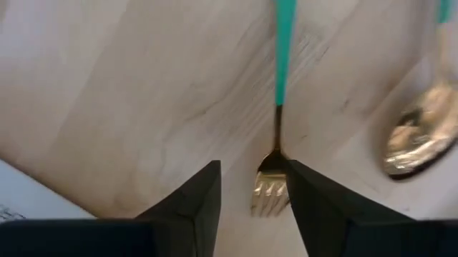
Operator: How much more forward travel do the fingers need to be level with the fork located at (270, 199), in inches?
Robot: 1.1in
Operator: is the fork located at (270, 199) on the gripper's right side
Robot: Yep
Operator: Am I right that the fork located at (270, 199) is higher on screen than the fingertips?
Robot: Nope
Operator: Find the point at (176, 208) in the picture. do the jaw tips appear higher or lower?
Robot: Higher
